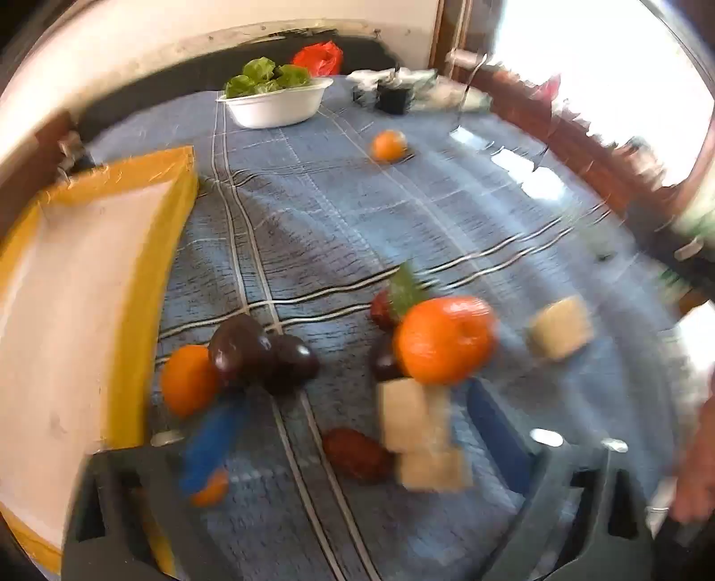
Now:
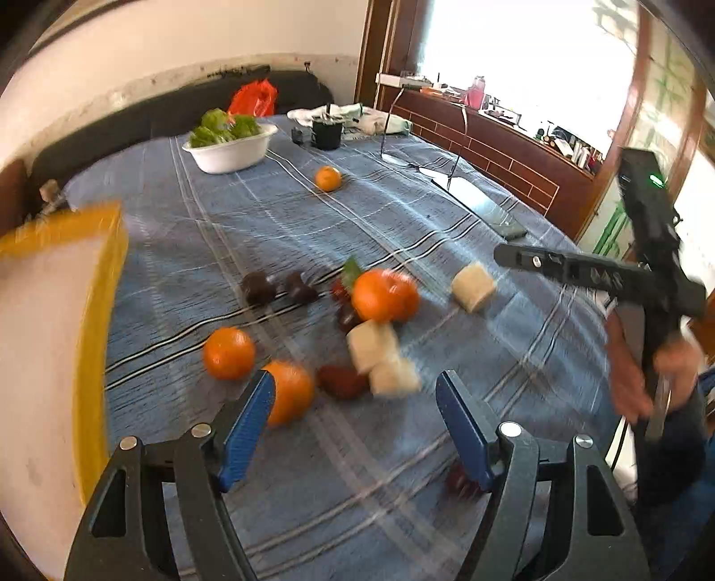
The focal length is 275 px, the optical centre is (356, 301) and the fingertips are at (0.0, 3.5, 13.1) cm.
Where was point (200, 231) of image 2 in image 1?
[218, 195]
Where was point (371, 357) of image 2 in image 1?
[406, 437]
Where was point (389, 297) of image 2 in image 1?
[457, 353]
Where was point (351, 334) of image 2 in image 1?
[385, 388]
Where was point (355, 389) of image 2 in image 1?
[374, 472]
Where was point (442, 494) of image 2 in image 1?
out of view
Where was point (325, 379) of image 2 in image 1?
[332, 450]
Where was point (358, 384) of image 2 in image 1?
[379, 472]
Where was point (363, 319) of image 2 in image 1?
[406, 374]
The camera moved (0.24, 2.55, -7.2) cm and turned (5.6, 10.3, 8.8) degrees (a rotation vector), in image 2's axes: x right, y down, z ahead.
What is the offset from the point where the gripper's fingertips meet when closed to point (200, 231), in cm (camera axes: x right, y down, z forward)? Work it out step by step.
In image 1: (218, 195)
Lens distortion: large, but it has little effect on this depth
With the camera's turn undone = (218, 195) rotated by (-5.6, -10.3, -8.8) degrees = (140, 242)
Parallax in x = 140 - 200 = -60 px
Pixels from centre = 140 - 356 = -216 px
Depth = (focal length * move right - pixels from centre * move ahead) / parallax = (275 * 0.24 - (-216) * (-7.2)) / (-60) = (66 - 1555.2) / (-60) = -1489.2 / (-60) = 24.8 cm
Right of the camera ~ -16.3 cm
Down from the camera ~ -7.3 cm
From the fingertips = (right, down, depth) - fingertips = (-16.3, -7.3, 24.8) - (0.0, 3.5, 13.1) = (-16.3, -10.8, 11.7) cm
Between the fingers? no
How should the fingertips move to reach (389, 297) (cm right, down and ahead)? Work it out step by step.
In image 1: (457, 353)
Lens distortion: small
With the camera's turn undone = (457, 353) rotated by (-5.6, -10.3, -8.8) degrees = (414, 366)
Parallax in y = 366 - 297 = 69 px
Pixels from centre = 366 - 301 = 65 px
Depth = (focal length * move down - pixels from centre * move ahead) / parallax = (275 * 2.55 - 65 * (-7.2)) / 69 = (701.25 - (-468)) / 69 = 1169.25 / 69 = 16.9 cm
Right of the camera = (x - centre x) * depth / focal length = (389 - 356) * 16.9 / 275 = 2.0 cm
Down from the camera = (y - centre y) * depth / focal length = (297 - 301) * 16.9 / 275 = -0.2 cm
From the fingertips = (right, down, depth) - fingertips = (2.0, -0.2, 16.9) - (0.0, 3.5, 13.1) = (2.0, -3.7, 3.8) cm
Between the fingers? no
